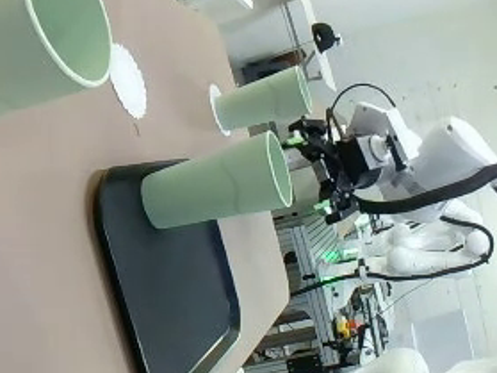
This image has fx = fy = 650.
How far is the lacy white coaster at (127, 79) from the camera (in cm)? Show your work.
Real size ≈ 9.7 cm
Edge pixels: (115, 43), (139, 118)
Apparent size = √((139 - 115)² + (118 - 43)²) = 79 px
Depth = focal length · real size / apparent size = 650 · 9.7 / 79 = 79.8 cm
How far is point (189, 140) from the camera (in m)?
0.928
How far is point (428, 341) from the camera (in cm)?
267.4
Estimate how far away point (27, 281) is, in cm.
49.7
